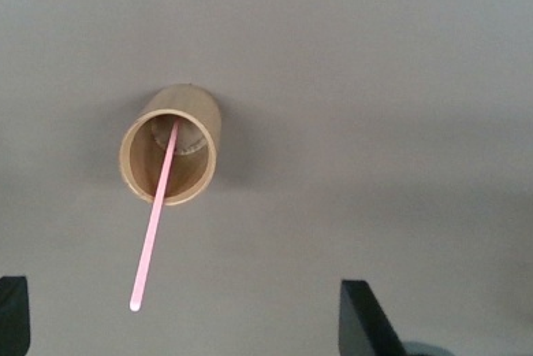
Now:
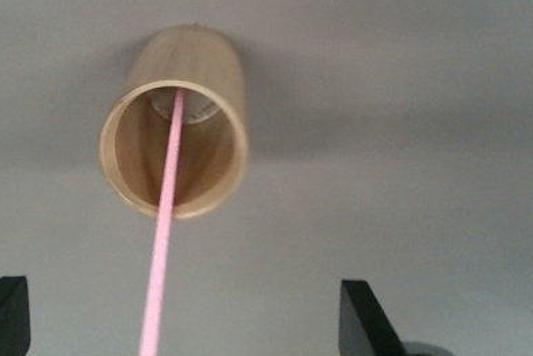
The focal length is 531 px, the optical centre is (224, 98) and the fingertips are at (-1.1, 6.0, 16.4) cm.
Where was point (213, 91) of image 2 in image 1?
[198, 120]
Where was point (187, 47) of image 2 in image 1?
[183, 94]
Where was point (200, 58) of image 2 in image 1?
[191, 100]
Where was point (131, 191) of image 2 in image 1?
[137, 184]
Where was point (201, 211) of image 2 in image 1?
[183, 200]
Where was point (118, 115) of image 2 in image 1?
[134, 131]
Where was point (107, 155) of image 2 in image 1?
[124, 156]
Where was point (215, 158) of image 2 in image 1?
[196, 171]
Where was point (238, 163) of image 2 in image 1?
[209, 168]
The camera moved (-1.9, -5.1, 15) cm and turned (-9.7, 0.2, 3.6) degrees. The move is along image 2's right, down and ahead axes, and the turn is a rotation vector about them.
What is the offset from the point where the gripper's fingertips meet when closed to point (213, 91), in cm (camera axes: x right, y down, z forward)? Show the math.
In image 1: (198, 120)
Lens distortion: small
Corrected for the turn = (198, 120) rotated by (9.7, -0.2, -3.6) degrees = (195, 31)
Parallax in y = 31 - 91 = -60 px
Pixels from centre = 31 - 98 = -67 px
Depth = (focal length * move down - pixels from centre * move ahead) / parallax = (531 * (-5.1) - (-67) * 15) / (-60) = (-2708.1 - (-1005)) / (-60) = -1703.1 / (-60) = 28.4 cm
Right of the camera = (x - centre x) * depth / focal length = (213 - 224) * 28.4 / 531 = -0.6 cm
Down from the camera = (y - centre y) * depth / focal length = (91 - 98) * 28.4 / 531 = -0.4 cm
From the fingertips = (right, down, depth) - fingertips = (-0.6, -0.4, 28.4) - (-1.1, 6.0, 16.4) = (0.5, -6.4, 12.0) cm
Between the fingers? no
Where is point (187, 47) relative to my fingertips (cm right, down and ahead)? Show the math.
In image 1: (183, 94)
Lens distortion: small
Corrected for the turn = (183, 94) rotated by (9.7, -0.2, -3.6) degrees = (177, 6)
Parallax in y = 6 - 47 = -41 px
Pixels from centre = 6 - 98 = -92 px
Depth = (focal length * move down - pixels from centre * move ahead) / parallax = (531 * (-5.1) - (-92) * 15) / (-41) = (-2708.1 - (-1380)) / (-41) = -1328.1 / (-41) = 32.4 cm
Right of the camera = (x - centre x) * depth / focal length = (187 - 224) * 32.4 / 531 = -2.3 cm
Down from the camera = (y - centre y) * depth / focal length = (47 - 98) * 32.4 / 531 = -3.1 cm
From the fingertips = (right, down, depth) - fingertips = (-2.3, -3.1, 32.4) - (-1.1, 6.0, 16.4) = (-1.2, -9.1, 16.0) cm
Between the fingers? no
